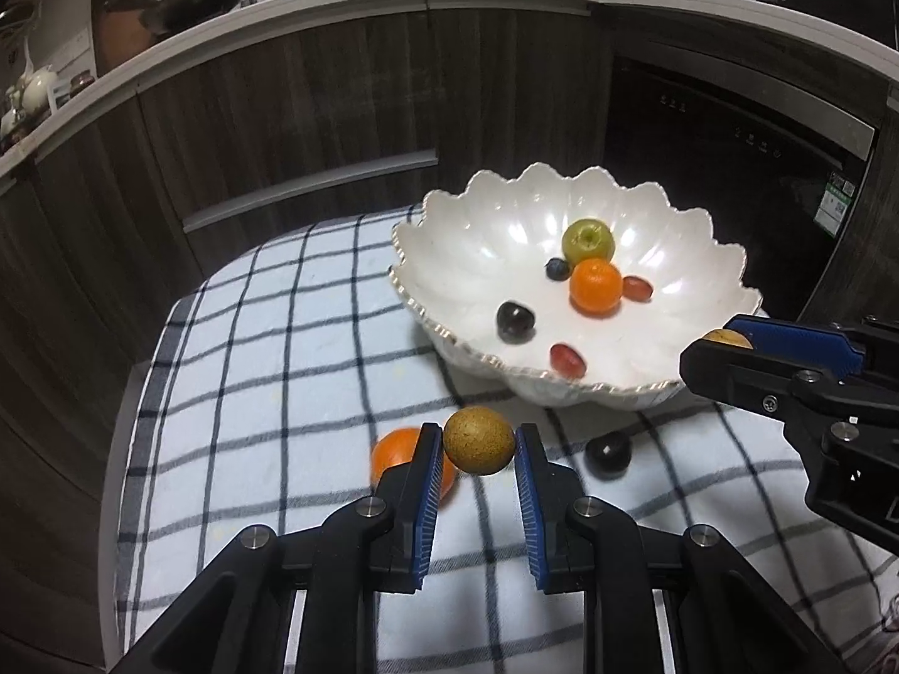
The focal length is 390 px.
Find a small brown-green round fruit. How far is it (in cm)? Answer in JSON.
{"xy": [477, 435], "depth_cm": 11.1}
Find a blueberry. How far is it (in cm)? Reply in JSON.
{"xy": [515, 321], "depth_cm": 27.5}
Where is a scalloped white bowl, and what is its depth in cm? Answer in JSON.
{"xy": [477, 250], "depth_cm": 35.4}
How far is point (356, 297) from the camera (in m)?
0.34
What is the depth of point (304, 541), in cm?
6.8
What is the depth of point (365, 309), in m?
0.33
